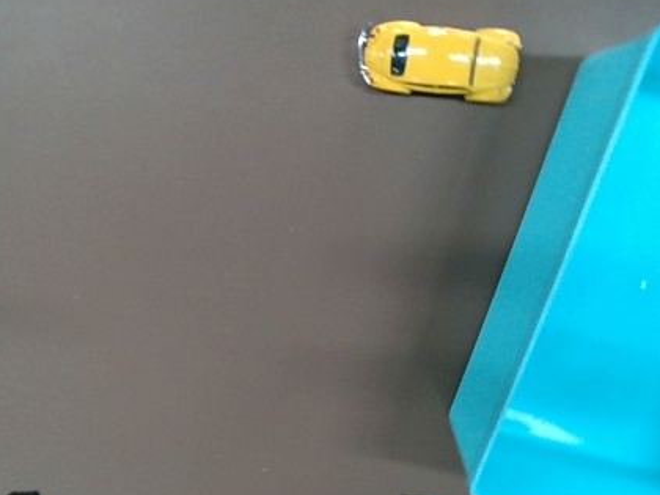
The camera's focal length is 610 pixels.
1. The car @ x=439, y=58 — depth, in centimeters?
Around 41.1 centimeters.
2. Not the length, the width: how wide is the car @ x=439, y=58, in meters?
The car @ x=439, y=58: about 0.045 meters.
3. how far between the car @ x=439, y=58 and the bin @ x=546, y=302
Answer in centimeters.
Straight line: 17.9 centimeters.
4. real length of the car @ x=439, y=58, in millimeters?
110 millimeters, roughly.
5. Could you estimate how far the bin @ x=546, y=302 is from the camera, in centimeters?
It's roughly 36.2 centimeters from the lens.
